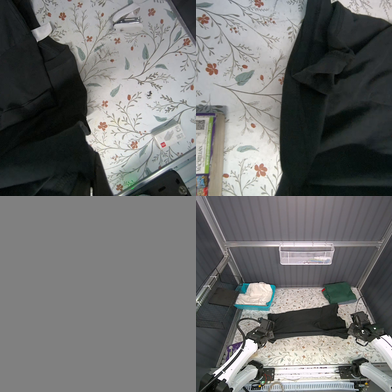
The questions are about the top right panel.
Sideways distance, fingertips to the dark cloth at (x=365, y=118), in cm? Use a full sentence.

Lining my fingers up with the dark cloth at (x=365, y=118) takes a sideways move of 12 cm right.

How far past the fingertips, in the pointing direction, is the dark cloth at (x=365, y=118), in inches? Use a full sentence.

The approach depth from the fingertips to the dark cloth at (x=365, y=118) is about 3 in.

